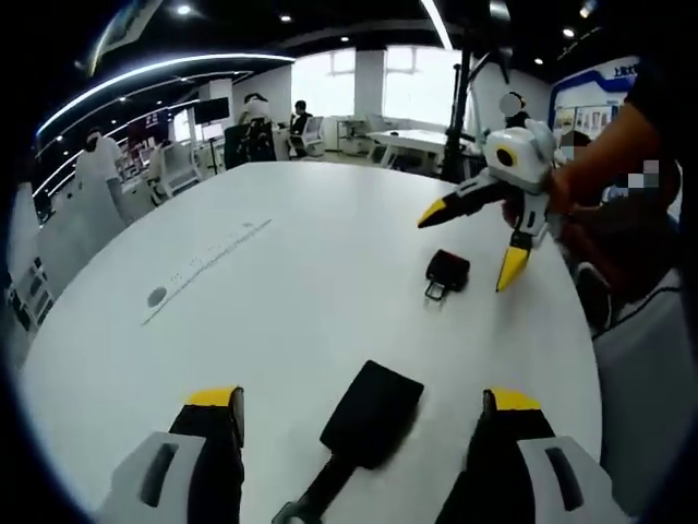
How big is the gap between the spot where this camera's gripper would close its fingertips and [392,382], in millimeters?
48

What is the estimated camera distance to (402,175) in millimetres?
650

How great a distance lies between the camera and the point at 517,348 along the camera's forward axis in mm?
204

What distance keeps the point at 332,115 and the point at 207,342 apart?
512.3cm

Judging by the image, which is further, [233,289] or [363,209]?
[363,209]

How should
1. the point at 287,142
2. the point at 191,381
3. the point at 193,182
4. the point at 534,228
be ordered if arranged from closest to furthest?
the point at 191,381
the point at 534,228
the point at 193,182
the point at 287,142

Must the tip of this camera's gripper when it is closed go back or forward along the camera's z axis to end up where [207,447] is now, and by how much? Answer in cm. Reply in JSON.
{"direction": "back", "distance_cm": 6.6}

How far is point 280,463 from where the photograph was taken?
0.416 feet

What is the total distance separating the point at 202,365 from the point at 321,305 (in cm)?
14.8

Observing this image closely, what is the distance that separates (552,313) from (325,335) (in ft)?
1.00

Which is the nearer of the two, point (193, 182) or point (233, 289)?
point (233, 289)

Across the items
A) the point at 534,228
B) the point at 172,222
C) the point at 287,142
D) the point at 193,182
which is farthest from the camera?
the point at 287,142

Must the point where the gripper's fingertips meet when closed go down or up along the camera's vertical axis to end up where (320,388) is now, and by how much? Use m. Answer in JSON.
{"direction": "down", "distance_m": 0.035}

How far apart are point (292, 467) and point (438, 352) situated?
0.17m

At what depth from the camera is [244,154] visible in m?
2.11

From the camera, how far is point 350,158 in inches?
152.01

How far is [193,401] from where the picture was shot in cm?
7.0

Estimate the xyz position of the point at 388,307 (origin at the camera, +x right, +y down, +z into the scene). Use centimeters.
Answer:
(3.2, 3.1, 25.2)

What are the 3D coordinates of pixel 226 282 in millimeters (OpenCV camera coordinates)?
(-182, 5, 278)

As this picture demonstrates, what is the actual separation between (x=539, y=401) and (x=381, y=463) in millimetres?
165

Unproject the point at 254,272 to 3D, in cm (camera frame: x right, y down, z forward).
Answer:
(-14.4, -0.9, 29.2)

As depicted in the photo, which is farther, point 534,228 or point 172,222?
point 172,222

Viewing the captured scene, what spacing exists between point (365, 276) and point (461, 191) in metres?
0.17

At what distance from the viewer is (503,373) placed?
0.604ft

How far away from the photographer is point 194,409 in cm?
6.4

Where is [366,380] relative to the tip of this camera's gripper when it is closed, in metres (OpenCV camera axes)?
(0.002, 0.016, 0.042)

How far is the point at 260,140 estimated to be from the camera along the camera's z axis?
223.3 centimetres
